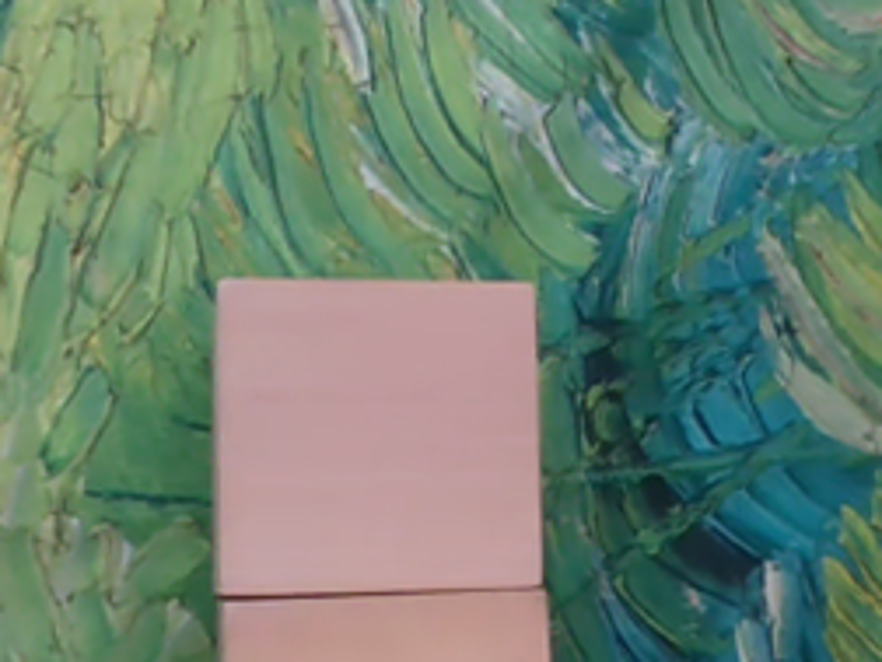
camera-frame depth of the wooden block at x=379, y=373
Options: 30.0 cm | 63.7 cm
30.0 cm
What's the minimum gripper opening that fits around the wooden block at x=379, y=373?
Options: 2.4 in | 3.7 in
2.4 in
